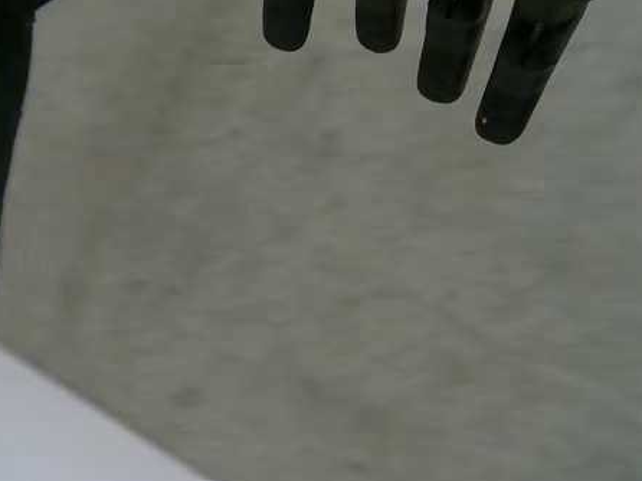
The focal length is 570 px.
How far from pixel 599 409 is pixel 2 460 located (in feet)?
1.977

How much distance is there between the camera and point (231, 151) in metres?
0.622

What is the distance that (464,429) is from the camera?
62.0cm

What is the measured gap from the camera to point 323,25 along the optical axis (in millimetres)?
614

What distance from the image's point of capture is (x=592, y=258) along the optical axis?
0.610m

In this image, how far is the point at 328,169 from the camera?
2.027 ft

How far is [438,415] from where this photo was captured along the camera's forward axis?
62.0 centimetres

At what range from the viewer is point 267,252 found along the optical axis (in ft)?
2.043

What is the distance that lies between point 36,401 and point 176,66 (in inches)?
15.76

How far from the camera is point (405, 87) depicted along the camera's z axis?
0.612 meters

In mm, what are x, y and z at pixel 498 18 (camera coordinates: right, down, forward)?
(179, -225, 605)

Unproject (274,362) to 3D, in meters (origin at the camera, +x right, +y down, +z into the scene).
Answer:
(-0.052, 0.136, 0.625)

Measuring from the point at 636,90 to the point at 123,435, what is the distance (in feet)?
2.138

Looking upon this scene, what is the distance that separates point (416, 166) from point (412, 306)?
0.148 m

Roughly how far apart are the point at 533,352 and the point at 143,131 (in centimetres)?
48.5

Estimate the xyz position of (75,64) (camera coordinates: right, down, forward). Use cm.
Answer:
(-27.8, -20.1, 62.6)

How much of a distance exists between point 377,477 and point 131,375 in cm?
30.0

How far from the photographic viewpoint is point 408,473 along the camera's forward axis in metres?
0.622
